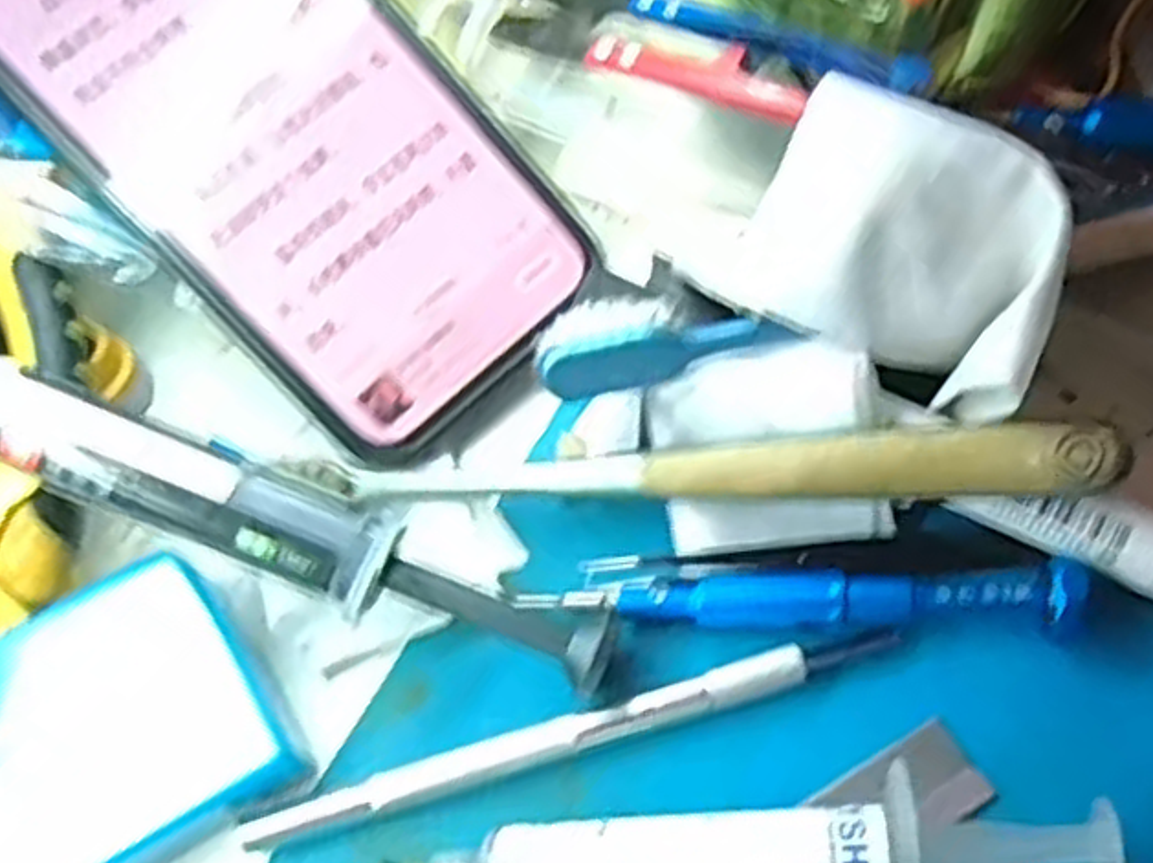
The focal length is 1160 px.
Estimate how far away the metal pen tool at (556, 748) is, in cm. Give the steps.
Edges: (241, 840), (808, 663)
Actual span across the view ≈ 11.5 cm
Apparent span = √((808 − 241)² + (840 − 663)²) = 594 px
Depth = focal length × actual span ÷ apparent span = 1160 × 11.5 ÷ 594 = 22.5 cm
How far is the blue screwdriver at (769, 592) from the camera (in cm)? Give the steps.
Edges: (519, 602), (1090, 595)
Actual span across the view ≈ 11.5 cm
Apparent span = √((1090 − 519)² + (602 − 595)²) = 571 px
Depth = focal length × actual span ÷ apparent span = 1160 × 11.5 ÷ 571 = 23.4 cm
